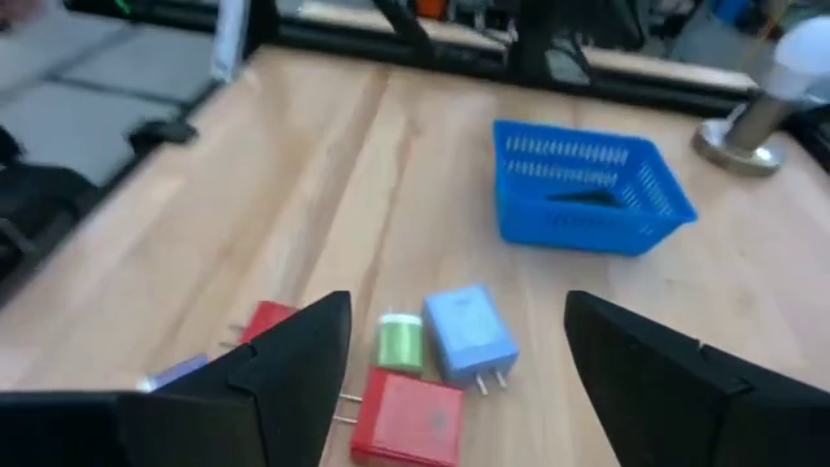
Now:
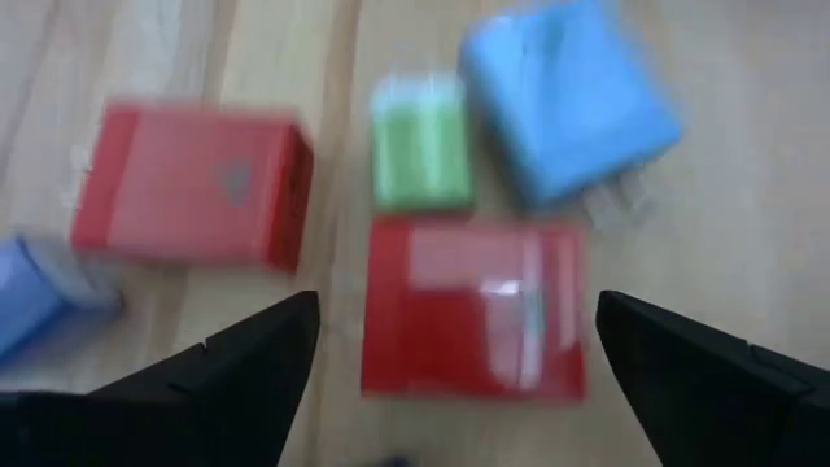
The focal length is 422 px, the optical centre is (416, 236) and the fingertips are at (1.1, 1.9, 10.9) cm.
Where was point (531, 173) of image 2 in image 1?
[449, 359]
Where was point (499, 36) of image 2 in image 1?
[440, 300]
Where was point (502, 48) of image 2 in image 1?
[442, 304]
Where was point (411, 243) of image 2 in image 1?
[388, 380]
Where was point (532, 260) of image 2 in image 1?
[443, 398]
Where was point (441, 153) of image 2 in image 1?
[410, 344]
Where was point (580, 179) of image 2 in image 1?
[471, 364]
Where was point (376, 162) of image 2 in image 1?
[378, 345]
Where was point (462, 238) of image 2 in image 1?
[412, 383]
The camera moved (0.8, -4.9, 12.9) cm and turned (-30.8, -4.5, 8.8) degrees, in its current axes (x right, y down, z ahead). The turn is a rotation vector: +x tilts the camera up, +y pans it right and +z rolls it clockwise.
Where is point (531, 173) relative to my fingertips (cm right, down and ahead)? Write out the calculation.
Same point in image 1: (449, 359)
Lens distortion: small
With the camera's turn undone = (449, 359) rotated by (30.8, 4.5, -8.8) degrees = (484, 118)
Shift in y = 118 - 173 = -55 px
Pixels from centre = 118 - 236 = -118 px
Depth = (focal length · move down - pixels from centre · move ahead) / shift = (422 · (-4.9) - (-118) · 12.9) / (-55) = (-2067.8 - (-1522.2)) / (-55) = -545.6 / (-55) = 9.9 cm
Right of the camera = (x - centre x) · depth / focal length = (531 - 416) · 9.9 / 422 = 2.7 cm
Down from the camera = (y - centre y) · depth / focal length = (173 - 236) · 9.9 / 422 = -1.5 cm
Offset = (right, down, depth) - fingertips = (2.7, -1.5, 9.9) - (1.1, 1.9, 10.9) = (1.6, -3.4, -1.0) cm
Is that point where the fingertips would close? no
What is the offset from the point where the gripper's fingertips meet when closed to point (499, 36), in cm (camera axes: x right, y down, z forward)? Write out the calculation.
Same point in image 1: (440, 300)
Lens distortion: small
With the camera's turn undone = (440, 300) rotated by (30.8, 4.5, -8.8) degrees = (469, 57)
Shift in x = 469 - 499 = -30 px
Pixels from centre = 469 - 416 = 53 px
Depth = (focal length · move right - pixels from centre · move ahead) / shift = (422 · 0.8 - 53 · 12.9) / (-30) = (337.6 - 683.7) / (-30) = -346.1 / (-30) = 11.5 cm
Right of the camera = (x - centre x) · depth / focal length = (499 - 416) · 11.5 / 422 = 2.3 cm
Down from the camera = (y - centre y) · depth / focal length = (36 - 236) · 11.5 / 422 = -5.5 cm
Offset = (right, down, depth) - fingertips = (2.3, -5.5, 11.5) - (1.1, 1.9, 10.9) = (1.2, -7.4, 0.6) cm
Is that point where the fingertips would close? no
